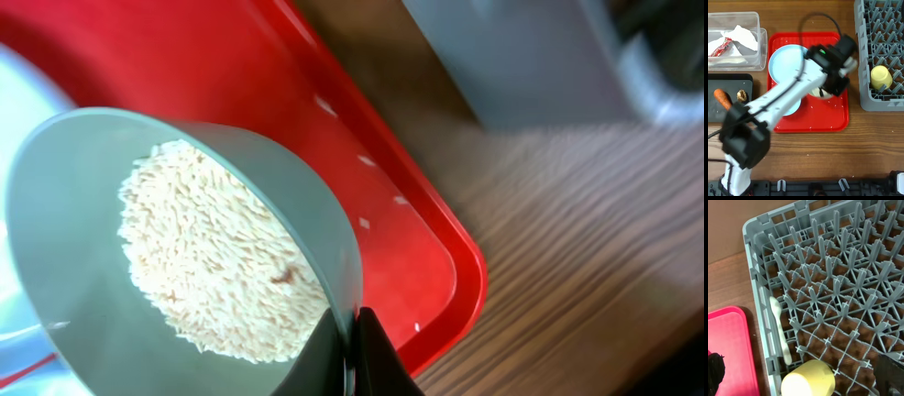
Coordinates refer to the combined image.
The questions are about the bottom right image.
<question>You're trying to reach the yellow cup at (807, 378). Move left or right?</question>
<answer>right</answer>
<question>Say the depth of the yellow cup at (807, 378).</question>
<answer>around 28.5 centimetres</answer>
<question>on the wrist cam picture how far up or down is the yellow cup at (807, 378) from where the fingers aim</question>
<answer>down 16.7 centimetres</answer>
